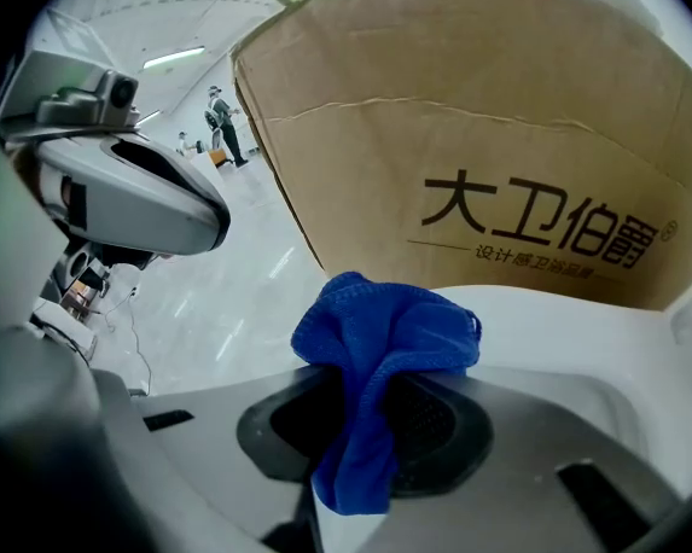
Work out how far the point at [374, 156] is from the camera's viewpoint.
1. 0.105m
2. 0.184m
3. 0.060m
2
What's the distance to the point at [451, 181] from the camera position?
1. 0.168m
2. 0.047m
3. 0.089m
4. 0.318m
1
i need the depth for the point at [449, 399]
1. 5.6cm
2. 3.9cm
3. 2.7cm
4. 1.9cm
1
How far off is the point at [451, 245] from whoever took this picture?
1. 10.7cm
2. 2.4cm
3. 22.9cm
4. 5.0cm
3
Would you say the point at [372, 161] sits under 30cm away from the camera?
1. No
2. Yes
2
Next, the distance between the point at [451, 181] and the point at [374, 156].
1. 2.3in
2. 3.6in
2
